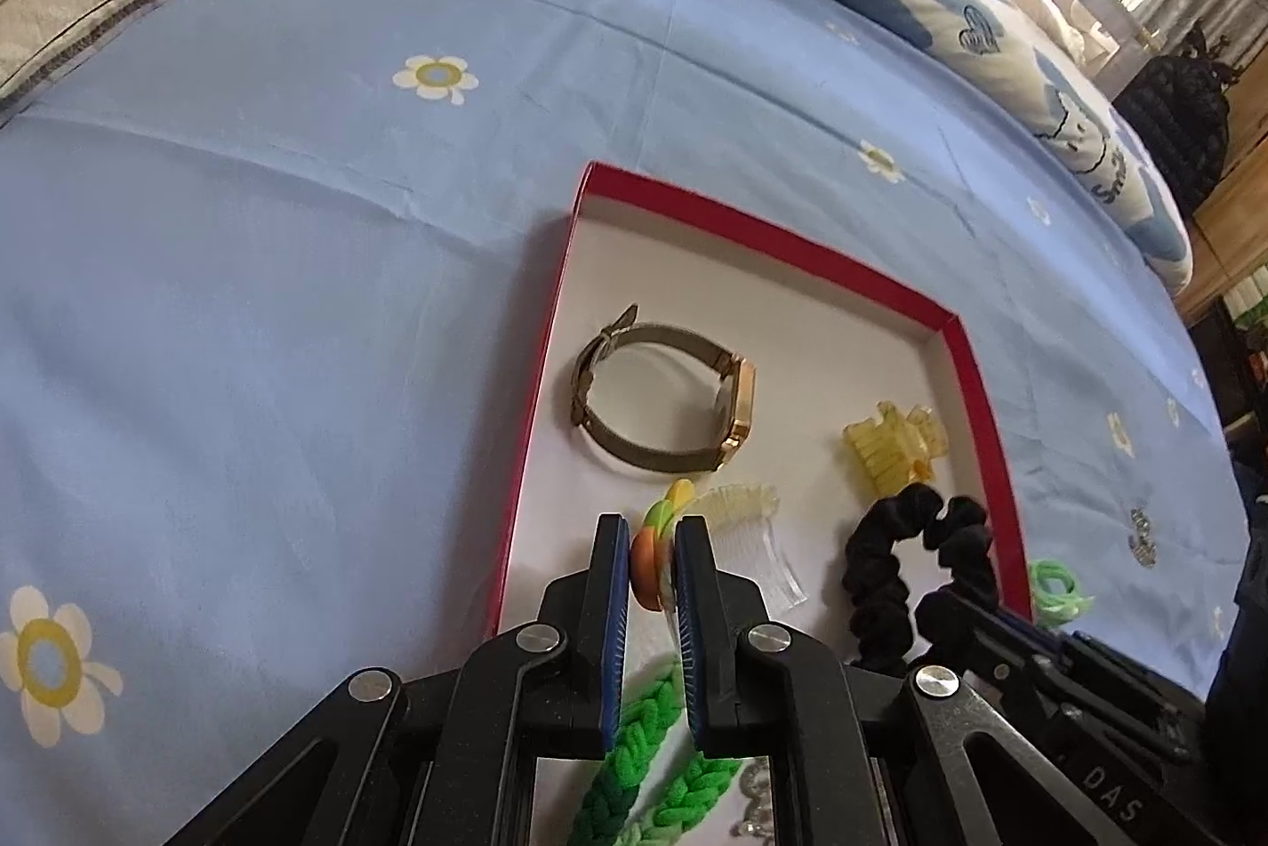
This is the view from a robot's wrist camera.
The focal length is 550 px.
> In a right-to-left scan of the image, is the black scrunchie at (958,536) met before or after the midpoint?
before
> If you covered the left half of this photo with your hand, would most of the black scrunchie at (958,536) still be visible?
yes
